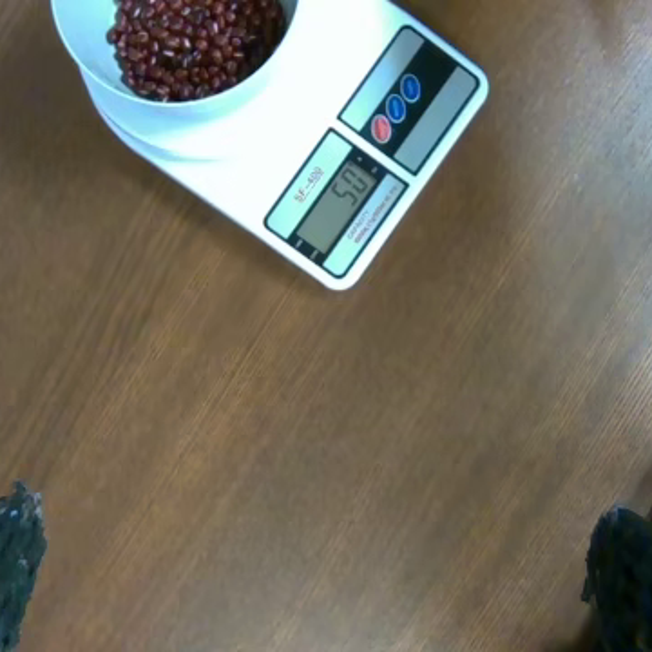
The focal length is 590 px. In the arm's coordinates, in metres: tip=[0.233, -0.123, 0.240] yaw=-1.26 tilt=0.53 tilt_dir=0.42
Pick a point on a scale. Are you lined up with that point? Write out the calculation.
Scale: pixel (310, 162)
Going straight down, the gripper lands at: (350, 413)
Error right in the picture ≈ -0.023 m
Error up in the picture ≈ 0.142 m
Picture right, in the arm's axes = (cos(yaw), sin(yaw)) = (cos(-1.26), sin(-1.26)) = (0.306, -0.952)
Picture up, in the arm's axes = (-sin(yaw), cos(yaw)) = (0.952, 0.306)
Move = error right × picture right + error up × picture up = -0.023 × (0.306, -0.952) + 0.142 × (0.952, 0.306) = (0.128, 0.065) m
Target = tip + move = (0.233, -0.123) + (0.128, 0.065) = (0.361, -0.058) m
Length of the move = √(0.128² + 0.065²) = 0.144 m
Lined up (within 0.02 m)? 0.144 ≥ 0.02, so no
